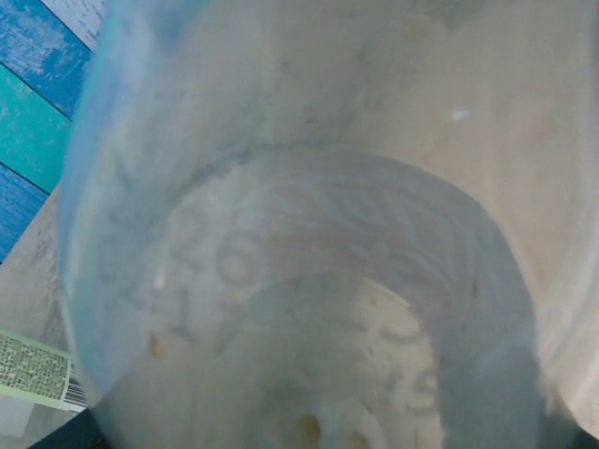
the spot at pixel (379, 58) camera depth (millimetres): 376
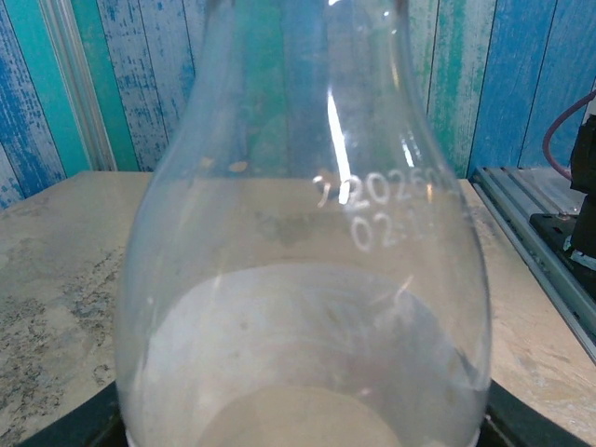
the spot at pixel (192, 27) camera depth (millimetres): 614
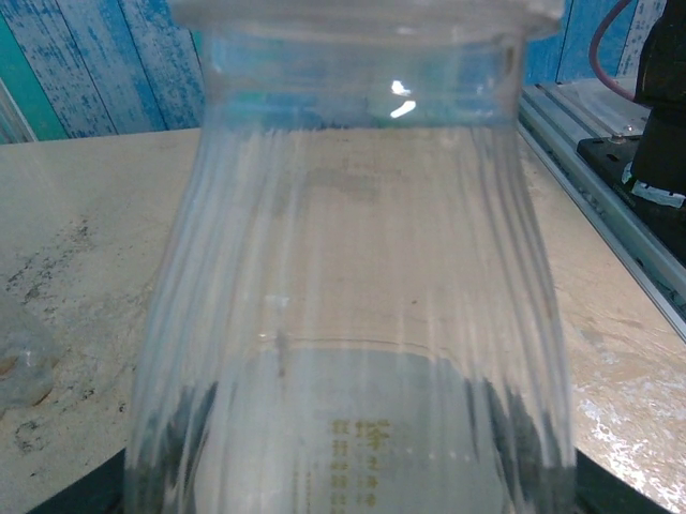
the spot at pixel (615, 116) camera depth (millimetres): 470
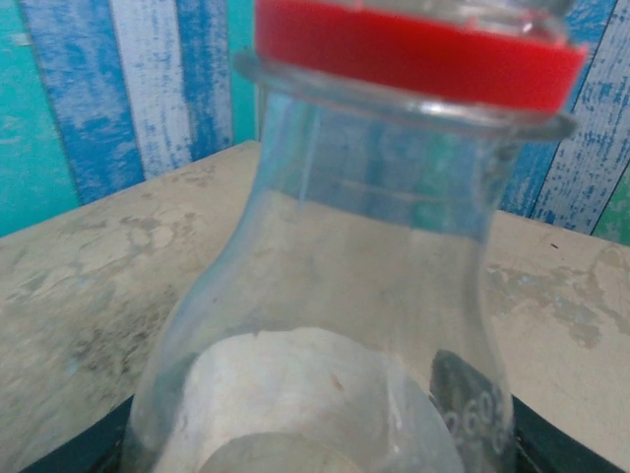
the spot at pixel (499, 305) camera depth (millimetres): 358
